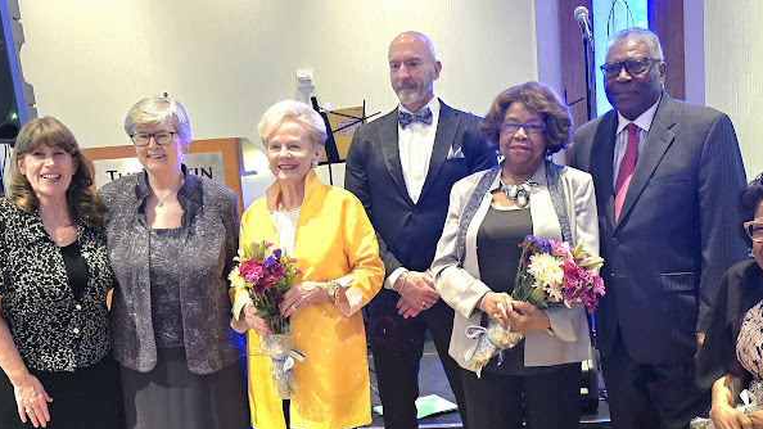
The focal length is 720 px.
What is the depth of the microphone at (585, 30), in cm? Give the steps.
Opposite edges: (579, 5), (590, 49)
Real span across the view ≈ 24.4 cm
Span in the image = √((590 - 579)² + (49 - 5)²) = 45 px
Depth = focal length × real span / span in the image = 720 × 24.4 / 45 = 390.4 cm
